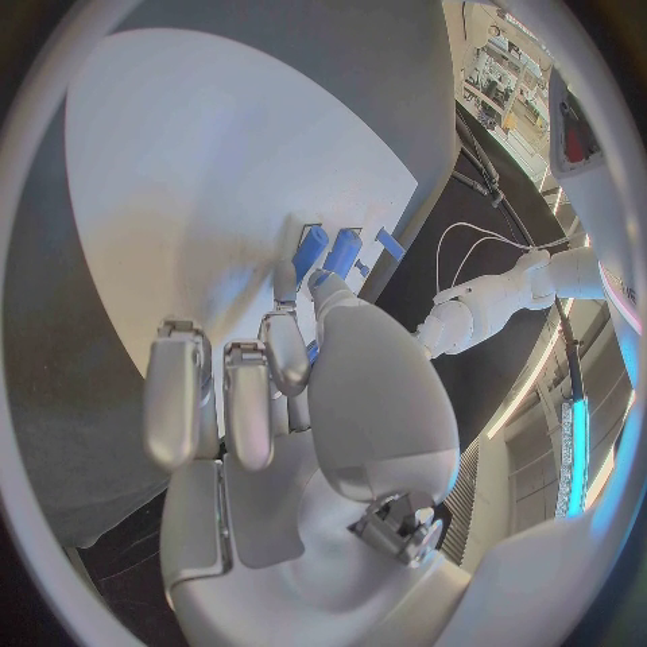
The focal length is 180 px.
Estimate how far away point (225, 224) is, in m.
0.081
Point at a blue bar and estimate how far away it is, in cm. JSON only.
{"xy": [391, 245], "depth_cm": 22.7}
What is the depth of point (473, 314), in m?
0.275
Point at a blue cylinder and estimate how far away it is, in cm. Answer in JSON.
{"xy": [347, 245], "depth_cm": 13.8}
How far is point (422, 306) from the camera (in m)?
0.667
